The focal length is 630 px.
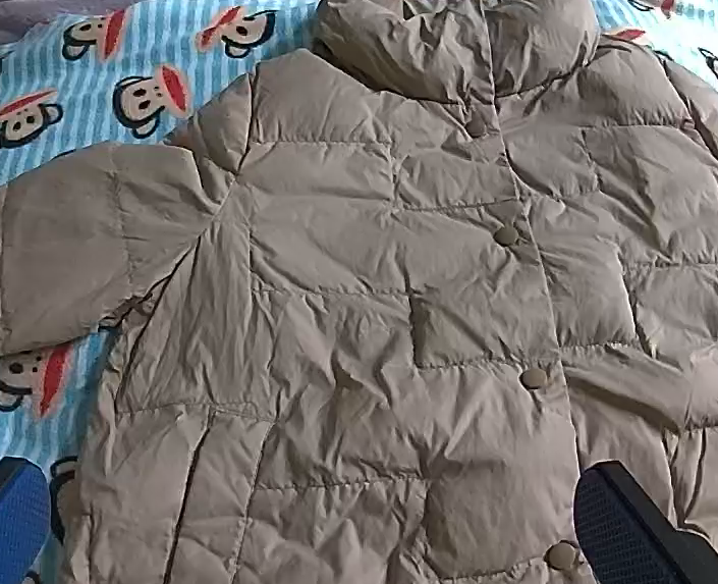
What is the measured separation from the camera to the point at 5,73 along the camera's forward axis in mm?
517

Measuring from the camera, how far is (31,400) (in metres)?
0.364

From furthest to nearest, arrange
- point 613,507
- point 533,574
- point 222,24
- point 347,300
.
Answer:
1. point 222,24
2. point 347,300
3. point 533,574
4. point 613,507

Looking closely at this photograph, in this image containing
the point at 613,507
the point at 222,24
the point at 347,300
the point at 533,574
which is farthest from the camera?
the point at 222,24

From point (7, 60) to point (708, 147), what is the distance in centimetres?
63.9

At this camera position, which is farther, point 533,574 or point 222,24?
point 222,24

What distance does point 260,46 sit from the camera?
20.56 inches

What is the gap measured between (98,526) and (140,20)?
1.504ft

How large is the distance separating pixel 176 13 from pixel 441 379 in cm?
43.2

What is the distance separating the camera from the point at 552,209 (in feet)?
1.360

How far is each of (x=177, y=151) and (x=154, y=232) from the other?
0.069 metres

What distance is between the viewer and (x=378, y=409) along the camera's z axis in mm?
330

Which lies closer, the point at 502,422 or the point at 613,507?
the point at 613,507

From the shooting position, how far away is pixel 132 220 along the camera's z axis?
1.291 ft

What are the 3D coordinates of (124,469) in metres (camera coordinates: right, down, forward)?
(-0.123, 0.096, 0.310)

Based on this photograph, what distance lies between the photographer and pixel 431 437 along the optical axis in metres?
0.318

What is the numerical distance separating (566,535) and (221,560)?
17.4 centimetres

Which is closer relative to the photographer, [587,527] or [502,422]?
[587,527]

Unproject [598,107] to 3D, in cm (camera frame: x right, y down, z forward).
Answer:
(18.6, -14.0, 44.7)

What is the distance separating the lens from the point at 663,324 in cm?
36.2

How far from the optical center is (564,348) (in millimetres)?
350

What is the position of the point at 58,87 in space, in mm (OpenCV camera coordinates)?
(-274, -188, 510)

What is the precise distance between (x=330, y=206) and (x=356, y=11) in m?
0.173
